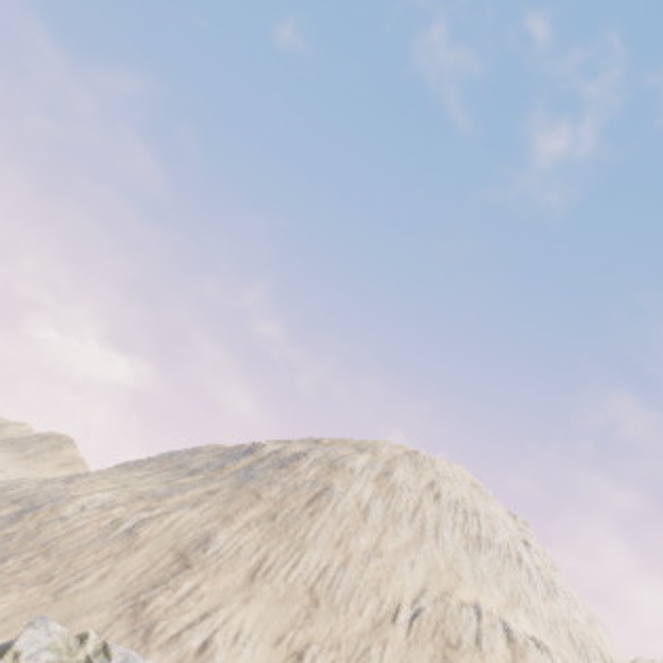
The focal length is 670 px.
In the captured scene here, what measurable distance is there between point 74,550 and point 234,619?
63.5 feet

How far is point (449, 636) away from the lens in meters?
60.2

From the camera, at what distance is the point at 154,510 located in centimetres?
7647

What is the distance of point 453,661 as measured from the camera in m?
56.2

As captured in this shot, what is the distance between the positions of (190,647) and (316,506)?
28923 mm

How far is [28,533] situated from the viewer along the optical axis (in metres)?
70.4

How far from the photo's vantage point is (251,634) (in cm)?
5546

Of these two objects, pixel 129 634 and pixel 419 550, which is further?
pixel 419 550

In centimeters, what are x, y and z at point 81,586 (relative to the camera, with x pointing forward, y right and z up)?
(6008, -2129, -2304)

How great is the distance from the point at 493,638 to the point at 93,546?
131ft

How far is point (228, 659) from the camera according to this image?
51.6 meters

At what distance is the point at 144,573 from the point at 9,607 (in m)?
11.0

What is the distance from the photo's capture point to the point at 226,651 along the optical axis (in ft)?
172

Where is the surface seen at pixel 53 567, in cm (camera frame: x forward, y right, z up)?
(6310, -2463, -2231)

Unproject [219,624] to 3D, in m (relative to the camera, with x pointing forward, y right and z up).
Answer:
(55.41, -8.91, -25.00)

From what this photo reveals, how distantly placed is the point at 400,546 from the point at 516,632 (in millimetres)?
17039

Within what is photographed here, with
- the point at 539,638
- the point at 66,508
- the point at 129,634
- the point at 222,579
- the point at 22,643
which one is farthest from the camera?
the point at 66,508

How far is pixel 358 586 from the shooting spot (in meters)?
65.8

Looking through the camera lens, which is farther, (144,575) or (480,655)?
(144,575)

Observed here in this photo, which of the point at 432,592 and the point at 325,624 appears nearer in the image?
the point at 325,624

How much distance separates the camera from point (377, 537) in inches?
3002

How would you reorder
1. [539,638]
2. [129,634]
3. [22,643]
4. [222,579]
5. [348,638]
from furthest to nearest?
[539,638]
[222,579]
[348,638]
[129,634]
[22,643]

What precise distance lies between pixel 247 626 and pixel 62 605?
15078 mm
